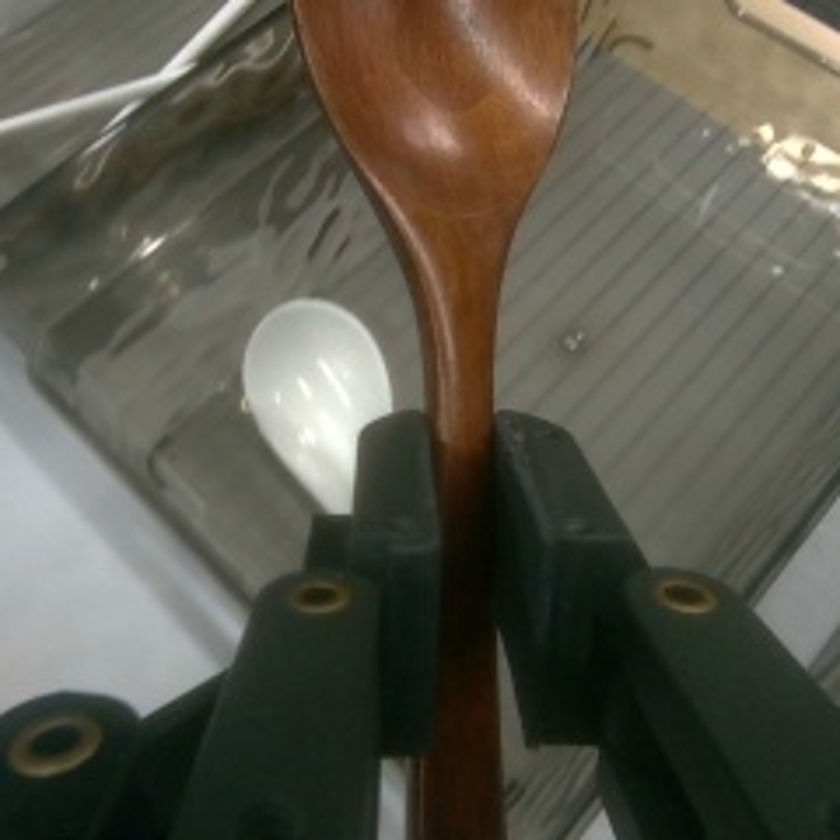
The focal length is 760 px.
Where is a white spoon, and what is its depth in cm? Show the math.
Location: (316, 386)
Endpoints: (274, 446), (375, 345)
Size in the image = √((375 − 274)² + (446 − 345)²) = 143 px
True size ≈ 4.4 cm
Depth = focal length × true size ÷ size in the image = 760 × 4.4 ÷ 143 = 23.4 cm
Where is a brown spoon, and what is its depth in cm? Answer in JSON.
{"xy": [439, 75], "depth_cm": 8.2}
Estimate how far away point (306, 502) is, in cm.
23.7
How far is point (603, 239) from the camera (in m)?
0.269
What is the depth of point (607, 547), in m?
0.070
